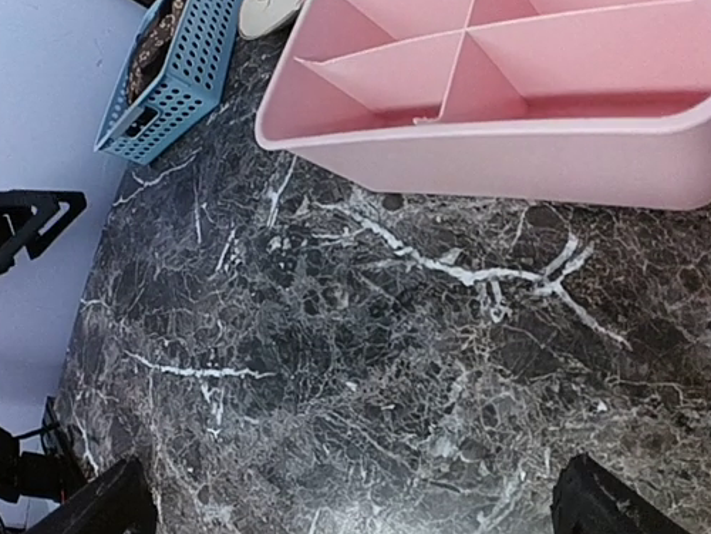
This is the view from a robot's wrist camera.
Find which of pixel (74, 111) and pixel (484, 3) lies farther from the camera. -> pixel (74, 111)
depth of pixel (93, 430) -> 51.9 centimetres
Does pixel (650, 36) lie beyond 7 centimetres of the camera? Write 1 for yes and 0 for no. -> 1
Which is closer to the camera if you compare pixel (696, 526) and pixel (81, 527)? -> pixel (81, 527)
